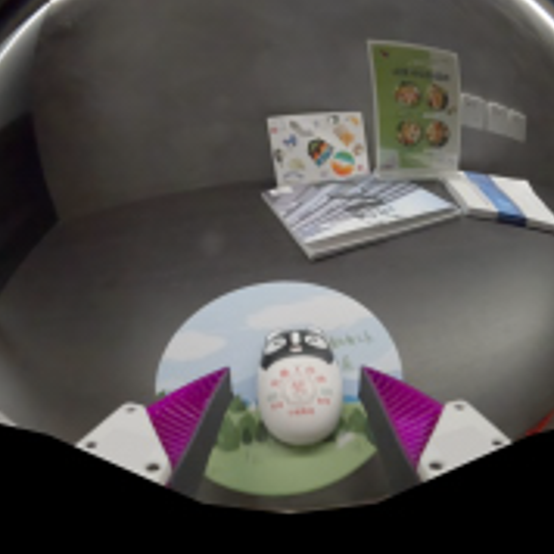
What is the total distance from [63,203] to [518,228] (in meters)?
1.139

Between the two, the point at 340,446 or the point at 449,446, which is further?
the point at 340,446

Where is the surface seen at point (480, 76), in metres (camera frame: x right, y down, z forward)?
(0.519, -0.514, 0.382)

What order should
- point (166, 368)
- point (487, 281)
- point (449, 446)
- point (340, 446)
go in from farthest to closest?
point (487, 281) → point (166, 368) → point (340, 446) → point (449, 446)

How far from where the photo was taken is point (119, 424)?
0.270ft

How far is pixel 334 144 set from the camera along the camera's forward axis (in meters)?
0.517

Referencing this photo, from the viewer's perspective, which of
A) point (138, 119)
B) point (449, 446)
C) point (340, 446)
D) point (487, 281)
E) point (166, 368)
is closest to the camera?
point (449, 446)

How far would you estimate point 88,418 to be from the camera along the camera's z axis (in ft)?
0.622

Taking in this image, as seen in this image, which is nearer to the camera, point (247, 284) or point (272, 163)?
point (247, 284)

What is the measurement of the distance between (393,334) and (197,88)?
579 mm

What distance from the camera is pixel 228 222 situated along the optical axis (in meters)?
0.458

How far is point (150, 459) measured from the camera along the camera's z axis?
0.067 meters

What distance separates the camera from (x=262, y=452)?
0.557 ft

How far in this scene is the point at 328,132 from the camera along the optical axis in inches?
19.89

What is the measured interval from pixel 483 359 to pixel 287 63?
59.9 centimetres

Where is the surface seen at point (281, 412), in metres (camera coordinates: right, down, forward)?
(0.002, 0.088, 0.161)

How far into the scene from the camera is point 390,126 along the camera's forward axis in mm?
452

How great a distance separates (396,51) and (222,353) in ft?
1.919

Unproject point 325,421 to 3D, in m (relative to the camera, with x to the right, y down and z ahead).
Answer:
(0.030, 0.095, 0.158)

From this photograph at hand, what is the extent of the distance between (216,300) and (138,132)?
1.594 ft

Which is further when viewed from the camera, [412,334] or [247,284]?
[247,284]

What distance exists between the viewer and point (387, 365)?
8.40 inches

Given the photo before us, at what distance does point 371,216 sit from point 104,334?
41.2 cm
